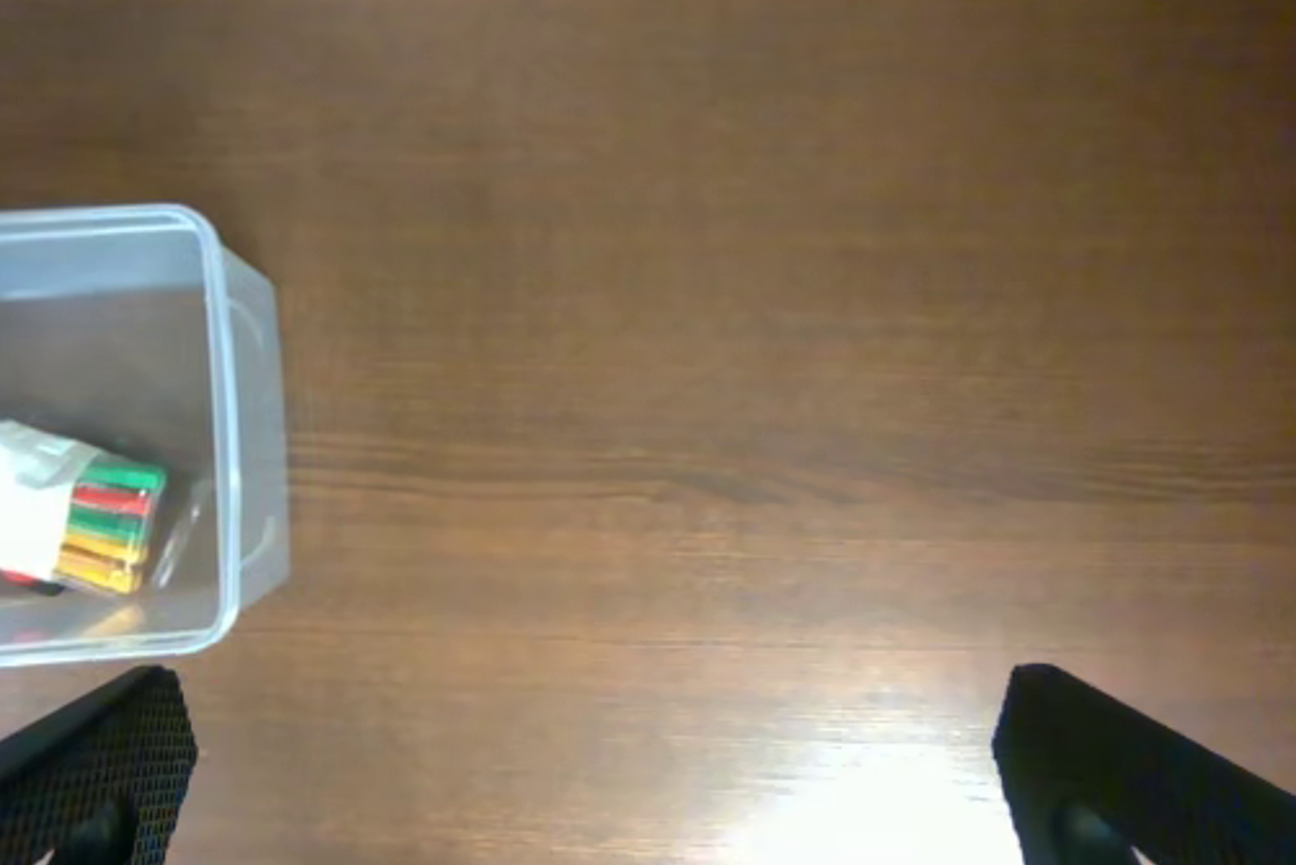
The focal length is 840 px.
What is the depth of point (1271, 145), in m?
0.446
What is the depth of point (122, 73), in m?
0.455
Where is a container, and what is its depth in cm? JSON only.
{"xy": [76, 318], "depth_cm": 44.7}
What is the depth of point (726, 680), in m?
0.434
